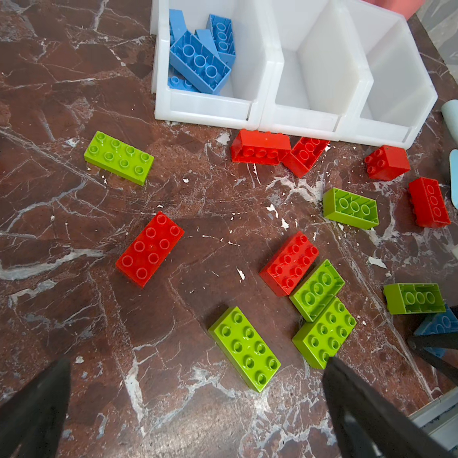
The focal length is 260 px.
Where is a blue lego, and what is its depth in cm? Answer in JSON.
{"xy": [218, 24], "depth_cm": 34.4}
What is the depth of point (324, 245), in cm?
31.3
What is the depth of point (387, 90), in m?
0.39
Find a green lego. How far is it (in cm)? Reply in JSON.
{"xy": [236, 337], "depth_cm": 23.2}
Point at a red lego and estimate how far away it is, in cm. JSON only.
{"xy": [142, 258], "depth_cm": 23.2}
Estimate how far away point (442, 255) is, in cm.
36.2
